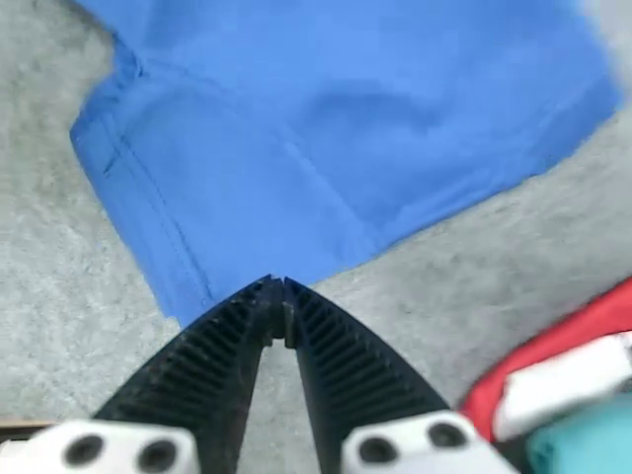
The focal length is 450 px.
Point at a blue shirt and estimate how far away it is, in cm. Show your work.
Pixel: (326, 129)
Opposite edges: (80, 162), (557, 162)
Size in the image = 557 - 80 = 477 px
True size: about 22.0 cm
Distance = focal length * true size / size in the image = 450 * 22.0 / 477 = 20.8 cm
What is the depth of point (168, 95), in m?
0.194
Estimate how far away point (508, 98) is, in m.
0.197
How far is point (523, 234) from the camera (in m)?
0.225
